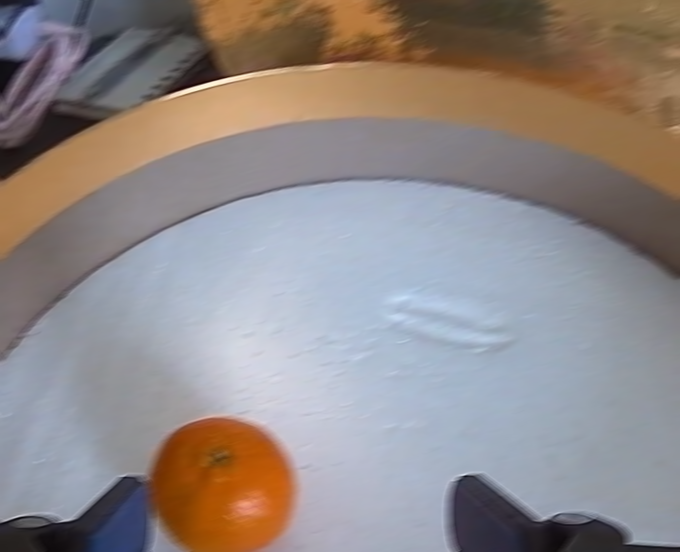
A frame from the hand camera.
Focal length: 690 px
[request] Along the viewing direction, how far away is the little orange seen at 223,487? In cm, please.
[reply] Close to 20cm.
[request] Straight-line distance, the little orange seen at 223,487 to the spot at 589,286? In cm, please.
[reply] The distance is about 19cm.
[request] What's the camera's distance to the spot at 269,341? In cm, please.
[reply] Roughly 29cm.
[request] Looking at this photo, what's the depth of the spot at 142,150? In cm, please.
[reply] The camera is 32cm from the spot at 142,150.
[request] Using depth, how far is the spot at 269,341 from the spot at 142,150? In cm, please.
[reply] My estimate is 11cm.
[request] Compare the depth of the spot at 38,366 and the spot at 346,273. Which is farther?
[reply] Farther: the spot at 346,273
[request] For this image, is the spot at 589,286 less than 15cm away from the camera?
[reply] nope
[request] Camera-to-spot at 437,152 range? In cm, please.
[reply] It's roughly 35cm from the lens.
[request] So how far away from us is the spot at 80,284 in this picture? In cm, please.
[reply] The spot at 80,284 sits about 30cm away.
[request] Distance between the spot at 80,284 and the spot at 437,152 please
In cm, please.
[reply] Estimated: 18cm.
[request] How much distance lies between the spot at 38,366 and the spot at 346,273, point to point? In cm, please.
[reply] Approximately 14cm.
